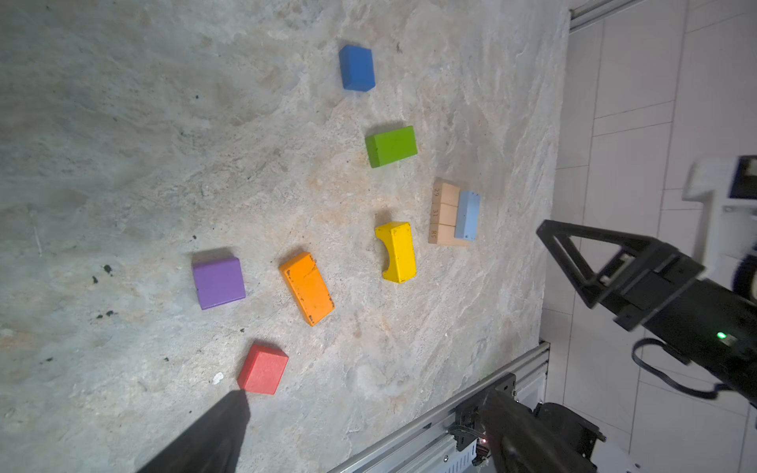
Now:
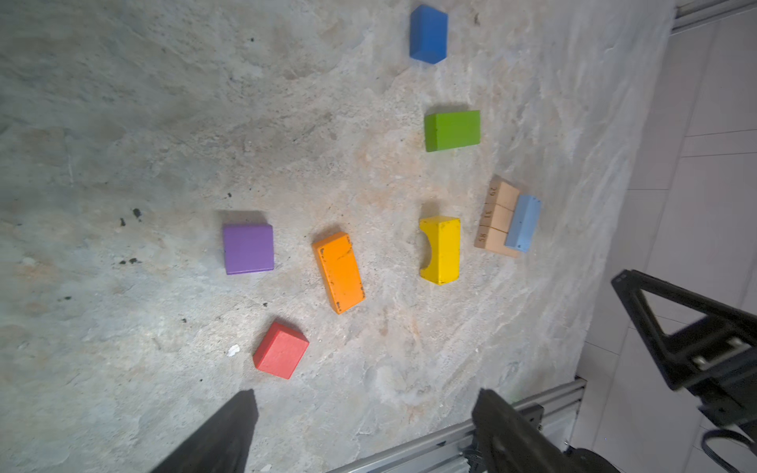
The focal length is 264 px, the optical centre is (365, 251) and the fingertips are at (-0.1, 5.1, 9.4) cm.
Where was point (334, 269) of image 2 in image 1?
[302, 286]
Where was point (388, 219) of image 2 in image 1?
[346, 232]
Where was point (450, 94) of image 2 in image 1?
[385, 114]
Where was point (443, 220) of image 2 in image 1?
[395, 225]
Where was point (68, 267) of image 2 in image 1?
[46, 331]
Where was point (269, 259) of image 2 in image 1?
[240, 288]
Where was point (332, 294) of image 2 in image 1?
[303, 309]
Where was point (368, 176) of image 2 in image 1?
[322, 198]
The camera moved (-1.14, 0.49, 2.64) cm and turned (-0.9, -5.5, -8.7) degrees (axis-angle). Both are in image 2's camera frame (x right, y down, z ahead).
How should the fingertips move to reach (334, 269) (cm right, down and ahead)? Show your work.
Match in image 1: (302, 286)
Lens distortion: small, but non-square pixels can throw off triangulation
Estimated depth ~ 21.1 cm
Right of the camera = (x - centre x) * depth / focal length = (334 - 365) * 21.1 / 264 = -2.5 cm
Down from the camera = (y - centre y) * depth / focal length = (269 - 251) * 21.1 / 264 = 1.4 cm
From the fingertips = (right, down, depth) - fingertips = (-2.5, 1.4, 21.1) - (-0.1, 5.1, 9.4) = (-2.4, -3.7, 11.7) cm
Is that point where the fingertips would close? no
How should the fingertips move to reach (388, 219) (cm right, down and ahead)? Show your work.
Match in image 1: (346, 232)
Lens distortion: small
With the camera's turn undone = (346, 232) rotated by (0.9, 5.5, 8.7) degrees = (375, 227)
Disparity in x = 375 - 388 = -13 px
Pixels from centre = 375 - 365 = 10 px
Depth = (focal length * move right - pixels from centre * move ahead) / disparity = (264 * (-1.14) - 10 * 2.64) / (-13) = (-300.96 - 26.4) / (-13) = -327.36 / (-13) = 25.2 cm
Right of the camera ~ 2.2 cm
Down from the camera ~ -2.9 cm
From the fingertips = (right, down, depth) - fingertips = (2.2, -2.9, 25.2) - (-0.1, 5.1, 9.4) = (2.3, -8.0, 15.8) cm
Is that point where the fingertips would close? no
